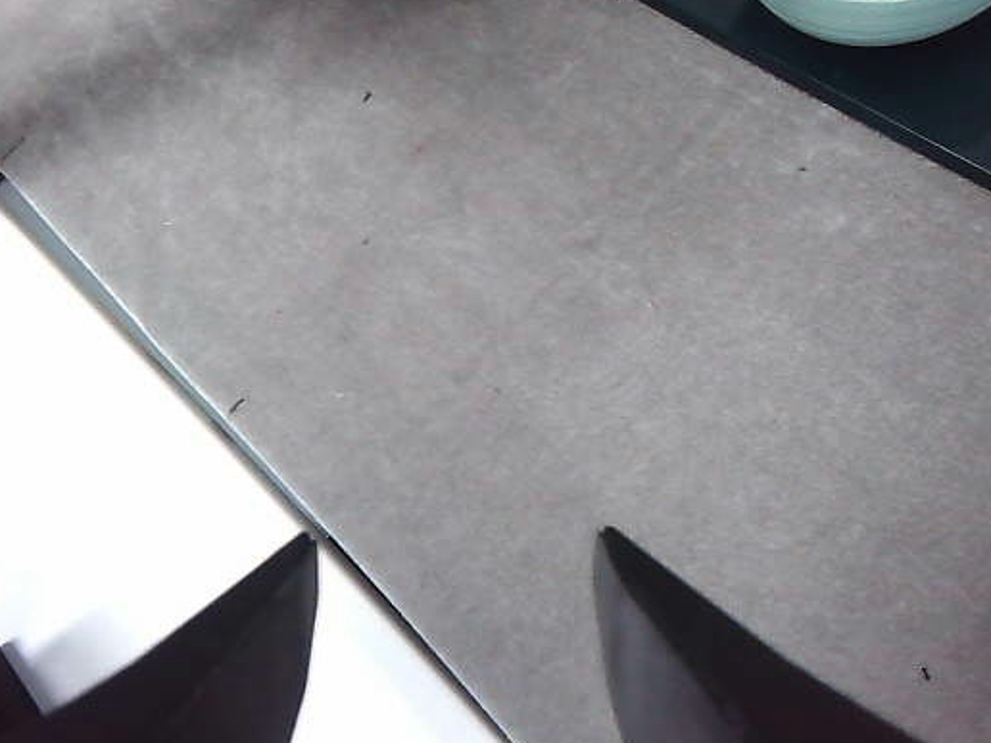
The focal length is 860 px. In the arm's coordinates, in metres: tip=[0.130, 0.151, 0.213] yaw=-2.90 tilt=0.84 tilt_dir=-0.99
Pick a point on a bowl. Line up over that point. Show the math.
Bowl: at (897, 0)
Going straight down, the gripper lands at: (652, 661)
Offset right in the image ≈ 0.104 m
Offset up in the image ≈ 0.198 m
Image right, in the arm's axes = (cos(yaw), sin(yaw)) = (cos(-2.90), sin(-2.90)) = (-0.971, -0.239)
Image up, in the arm's axes = (-sin(yaw), cos(yaw)) = (0.239, -0.971)
Move = offset right * image right + offset up * image up = 0.104 * (-0.971, -0.239) + 0.198 * (0.239, -0.971) = (-0.054, -0.217) m
Target = tip + move = (0.130, 0.151) + (-0.054, -0.217) = (0.076, -0.066) m
Length of the move = sqrt((-0.054)^2 + (-0.217)^2) = 0.224 m
Lined up already (within 0.02 m)? 0.224 >= 0.02, so no
